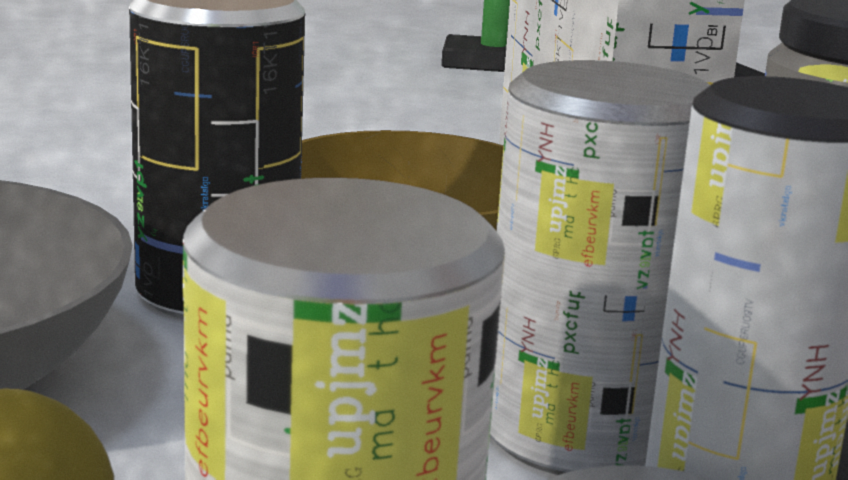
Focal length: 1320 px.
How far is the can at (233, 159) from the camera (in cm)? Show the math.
Real size ≈ 6.4 cm
Edge pixels: (132, 159), (301, 159)
Size in the image = 301 − 132 = 169 px
Depth = focal length × real size / size in the image = 1320 × 6.4 / 169 = 50.0 cm
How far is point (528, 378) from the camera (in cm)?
40.9
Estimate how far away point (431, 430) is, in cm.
28.9
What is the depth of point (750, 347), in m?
0.341
